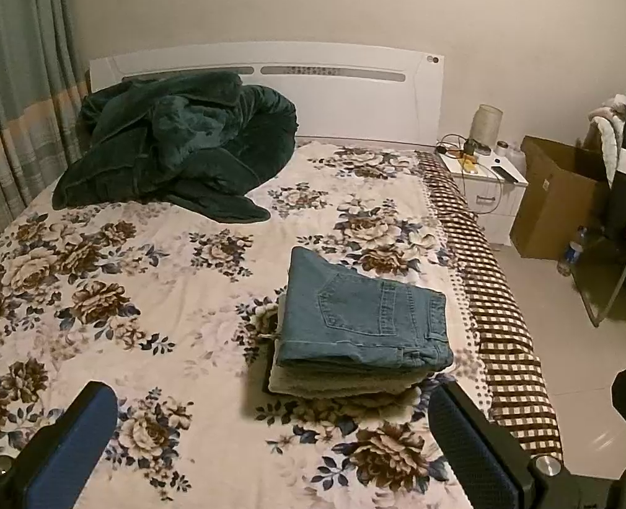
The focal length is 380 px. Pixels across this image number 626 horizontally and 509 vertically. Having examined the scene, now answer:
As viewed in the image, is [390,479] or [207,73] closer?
[390,479]

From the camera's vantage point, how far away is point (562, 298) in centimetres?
194.0

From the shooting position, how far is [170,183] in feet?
4.54

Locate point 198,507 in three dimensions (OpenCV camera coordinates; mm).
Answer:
(-215, 499, 595)

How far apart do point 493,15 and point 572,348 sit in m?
1.88

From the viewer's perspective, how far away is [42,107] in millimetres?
1533

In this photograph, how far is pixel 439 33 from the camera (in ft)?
5.78

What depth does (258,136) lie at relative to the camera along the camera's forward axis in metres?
1.71

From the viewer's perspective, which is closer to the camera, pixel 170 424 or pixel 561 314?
pixel 170 424

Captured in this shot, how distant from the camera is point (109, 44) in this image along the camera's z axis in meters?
1.73

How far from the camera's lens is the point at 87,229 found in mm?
1254

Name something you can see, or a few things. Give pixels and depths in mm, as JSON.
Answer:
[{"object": "jeans", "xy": [361, 319], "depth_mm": 750}, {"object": "bed", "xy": [156, 336], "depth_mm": 923}, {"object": "grey folded garment", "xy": [342, 381], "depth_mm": 722}, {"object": "green blanket", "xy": [180, 142], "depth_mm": 1340}, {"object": "checked edge strip", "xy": [508, 347], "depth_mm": 961}]

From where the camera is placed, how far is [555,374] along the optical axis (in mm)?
1518

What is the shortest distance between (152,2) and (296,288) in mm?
1903

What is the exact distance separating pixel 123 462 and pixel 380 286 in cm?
68.5

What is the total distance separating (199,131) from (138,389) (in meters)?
1.06

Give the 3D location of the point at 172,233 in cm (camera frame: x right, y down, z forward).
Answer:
(-49.9, -8.0, 127.6)

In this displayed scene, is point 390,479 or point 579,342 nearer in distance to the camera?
point 390,479
